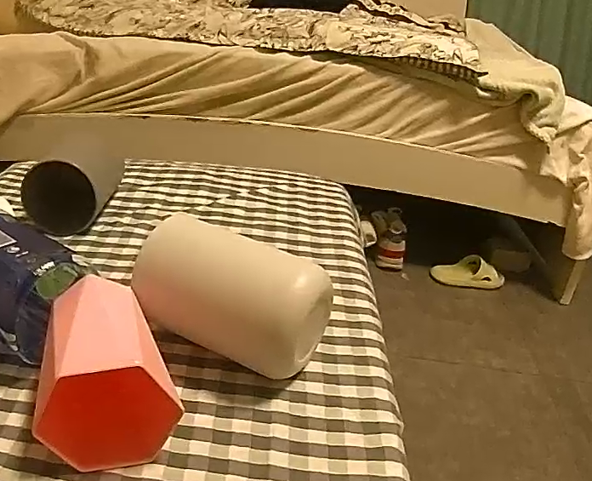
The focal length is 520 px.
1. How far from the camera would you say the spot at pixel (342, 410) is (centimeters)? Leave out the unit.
28.3
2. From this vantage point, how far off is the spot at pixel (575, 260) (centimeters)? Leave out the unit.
144.6
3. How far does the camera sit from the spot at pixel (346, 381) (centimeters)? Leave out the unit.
30.4
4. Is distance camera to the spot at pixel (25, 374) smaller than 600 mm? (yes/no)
Yes.
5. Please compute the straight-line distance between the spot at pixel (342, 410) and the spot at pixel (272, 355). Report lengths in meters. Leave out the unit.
0.052
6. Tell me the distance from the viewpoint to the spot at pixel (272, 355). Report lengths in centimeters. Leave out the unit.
27.4
